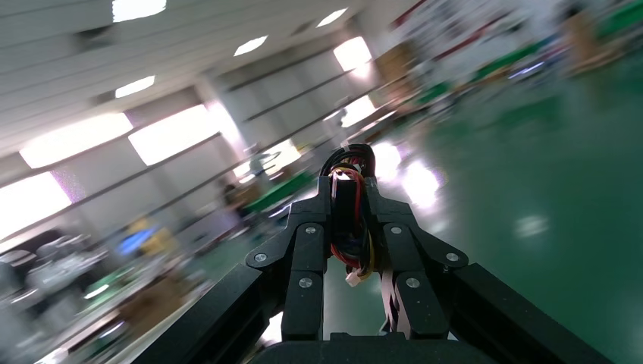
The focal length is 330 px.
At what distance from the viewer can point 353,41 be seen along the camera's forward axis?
6.89m
